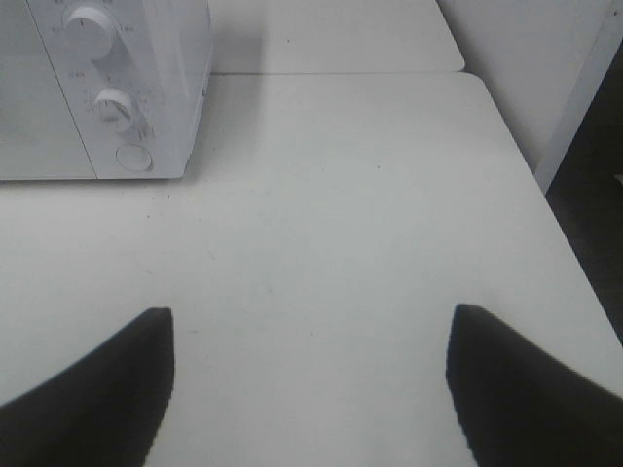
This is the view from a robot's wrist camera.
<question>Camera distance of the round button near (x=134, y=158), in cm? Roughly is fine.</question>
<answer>51</answer>
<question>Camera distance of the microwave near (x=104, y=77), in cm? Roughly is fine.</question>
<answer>44</answer>
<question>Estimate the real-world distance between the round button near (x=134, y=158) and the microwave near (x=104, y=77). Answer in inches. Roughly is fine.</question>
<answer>4</answer>
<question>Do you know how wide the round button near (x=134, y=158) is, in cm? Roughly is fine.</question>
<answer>4</answer>
